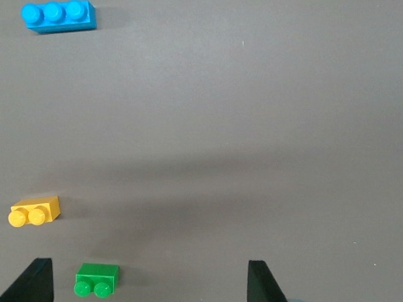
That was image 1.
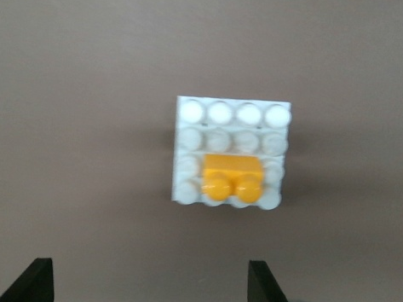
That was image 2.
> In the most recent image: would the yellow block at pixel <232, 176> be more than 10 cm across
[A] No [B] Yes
A
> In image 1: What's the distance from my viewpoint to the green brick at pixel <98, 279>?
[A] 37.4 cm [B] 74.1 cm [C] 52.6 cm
C
